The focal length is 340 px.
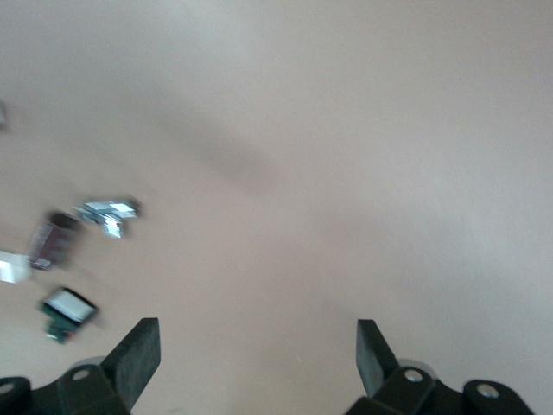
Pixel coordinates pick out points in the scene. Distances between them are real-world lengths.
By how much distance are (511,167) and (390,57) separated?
15.2cm

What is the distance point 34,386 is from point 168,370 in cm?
18.5

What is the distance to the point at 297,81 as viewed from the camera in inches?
12.25

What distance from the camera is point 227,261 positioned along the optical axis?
36.0cm

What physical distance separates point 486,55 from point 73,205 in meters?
0.432

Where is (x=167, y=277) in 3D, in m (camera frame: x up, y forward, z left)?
(-0.074, 0.372, 0.125)

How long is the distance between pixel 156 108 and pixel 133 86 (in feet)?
0.100

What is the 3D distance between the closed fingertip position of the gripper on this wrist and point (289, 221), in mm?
188

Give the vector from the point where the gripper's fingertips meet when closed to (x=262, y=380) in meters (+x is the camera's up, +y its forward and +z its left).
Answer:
(-0.137, 0.228, 0.010)

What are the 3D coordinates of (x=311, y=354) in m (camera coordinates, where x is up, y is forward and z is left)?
(-0.162, 0.378, -0.036)

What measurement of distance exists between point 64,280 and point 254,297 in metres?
0.224

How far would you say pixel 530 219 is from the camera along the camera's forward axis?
0.319 m

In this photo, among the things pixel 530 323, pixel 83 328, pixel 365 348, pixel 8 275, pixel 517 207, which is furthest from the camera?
pixel 83 328

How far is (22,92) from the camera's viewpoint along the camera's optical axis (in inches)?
13.36

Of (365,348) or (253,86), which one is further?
(253,86)

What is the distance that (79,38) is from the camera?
32.1 cm

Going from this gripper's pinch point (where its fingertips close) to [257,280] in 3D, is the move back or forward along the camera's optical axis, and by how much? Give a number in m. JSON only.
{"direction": "forward", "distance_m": 0.198}

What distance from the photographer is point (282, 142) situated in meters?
0.326

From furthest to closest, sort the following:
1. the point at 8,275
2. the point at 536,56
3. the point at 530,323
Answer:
the point at 8,275 > the point at 530,323 > the point at 536,56

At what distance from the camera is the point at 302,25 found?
0.300m

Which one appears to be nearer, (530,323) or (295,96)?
(295,96)

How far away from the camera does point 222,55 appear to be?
0.312 m

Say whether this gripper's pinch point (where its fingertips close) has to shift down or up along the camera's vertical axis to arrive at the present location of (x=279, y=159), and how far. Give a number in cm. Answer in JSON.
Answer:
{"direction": "up", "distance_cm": 11.3}

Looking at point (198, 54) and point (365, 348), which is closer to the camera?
point (365, 348)

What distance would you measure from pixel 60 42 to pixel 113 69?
0.057 m

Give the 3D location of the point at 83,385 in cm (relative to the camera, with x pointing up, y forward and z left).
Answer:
(-5.2, 9.9, 5.8)

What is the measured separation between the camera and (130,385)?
121 millimetres
